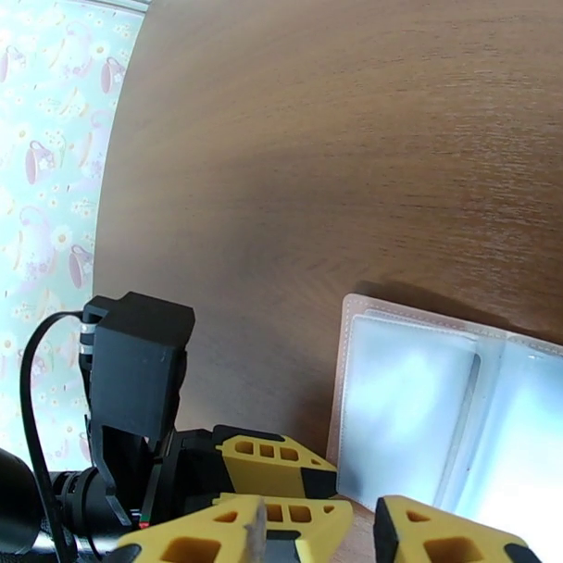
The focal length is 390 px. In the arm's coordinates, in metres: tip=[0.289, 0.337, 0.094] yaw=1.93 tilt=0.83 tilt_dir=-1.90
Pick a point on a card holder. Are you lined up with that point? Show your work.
Card holder: at (527, 436)
Where the gripper would land if it went straight down: (465, 423)
Offset right in the image ≈ 0.028 m
Offset up in the image ≈ -0.003 m
Image right, in the arm's axes = (cos(yaw), sin(yaw)) = (cos(1.93), sin(1.93)) = (-0.352, 0.936)
Image up, in the arm's axes = (-sin(yaw), cos(yaw)) = (-0.936, -0.352)
Move = offset right * image right + offset up * image up = 0.028 * (-0.352, 0.936) + (-0.003) * (-0.936, -0.352) = (-0.007, 0.027) m
Goal = tip + move = (0.289, 0.337) + (-0.007, 0.027) = (0.282, 0.364) m
Length of the move = sqrt((-0.007)^2 + 0.027^2) = 0.028 m
Lined up (within 0.02 m)? 0.028 >= 0.02, so no
